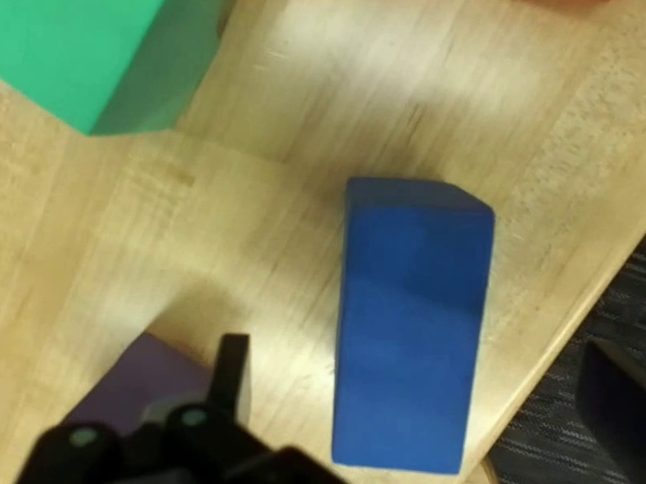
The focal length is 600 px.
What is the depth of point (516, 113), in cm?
21.4
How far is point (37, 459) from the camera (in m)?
0.099
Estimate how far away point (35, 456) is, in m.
0.100
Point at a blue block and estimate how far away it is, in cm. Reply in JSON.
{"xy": [411, 339], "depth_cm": 16.1}
